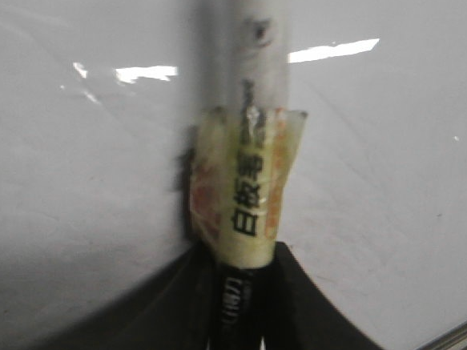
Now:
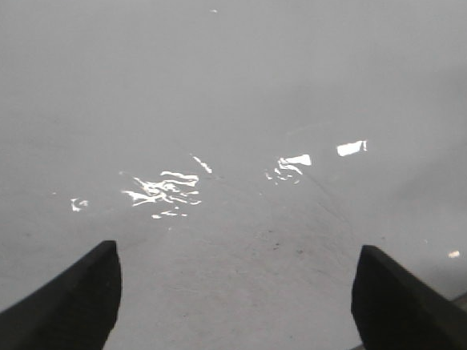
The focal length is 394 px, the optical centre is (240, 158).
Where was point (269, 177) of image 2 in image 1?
hidden
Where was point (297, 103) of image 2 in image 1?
out of view
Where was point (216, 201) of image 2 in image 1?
[93, 156]
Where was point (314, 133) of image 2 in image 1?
[358, 1]
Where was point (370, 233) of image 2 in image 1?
[427, 216]
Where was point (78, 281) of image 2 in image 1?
on the gripper
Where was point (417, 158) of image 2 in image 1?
out of view
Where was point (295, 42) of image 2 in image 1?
out of view
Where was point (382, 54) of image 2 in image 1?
out of view
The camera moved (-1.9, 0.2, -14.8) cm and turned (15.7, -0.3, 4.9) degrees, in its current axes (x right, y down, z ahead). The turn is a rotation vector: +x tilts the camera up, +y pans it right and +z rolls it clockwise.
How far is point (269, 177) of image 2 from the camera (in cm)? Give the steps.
Match in image 1: hidden, so can't triangulate
Estimated depth ≈ 25.5 cm
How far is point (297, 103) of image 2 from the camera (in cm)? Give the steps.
Match in image 1: out of view, so can't triangulate
Estimated depth ≈ 26.7 cm
